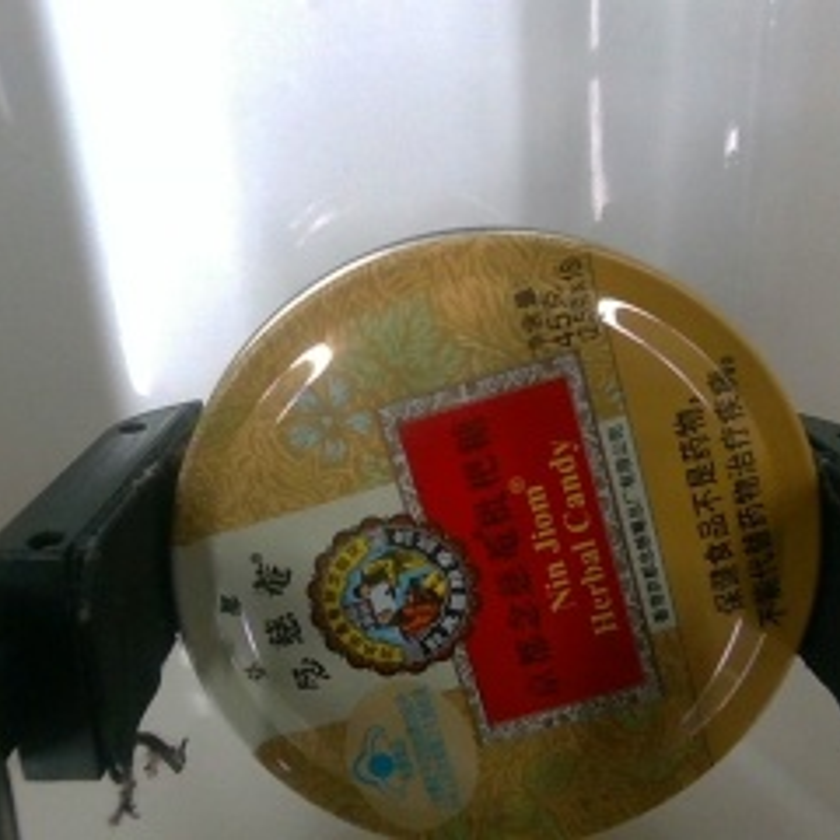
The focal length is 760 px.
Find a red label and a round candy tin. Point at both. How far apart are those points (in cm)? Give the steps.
Red label: at (498, 449), depth ≈ 7.8 cm
Round candy tin: at (498, 505), depth ≈ 7.9 cm
Offset in the image plane ≈ 0.6 cm
Depth offset = 7.9 - 7.8 = 0.1 cm
Distance = √(offset in the image plane² + depth offset²) = √(0.6² + 0.1²) = 0.6 cm
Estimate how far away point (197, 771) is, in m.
0.182
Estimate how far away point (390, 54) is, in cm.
12.5
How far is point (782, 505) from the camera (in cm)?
8.1
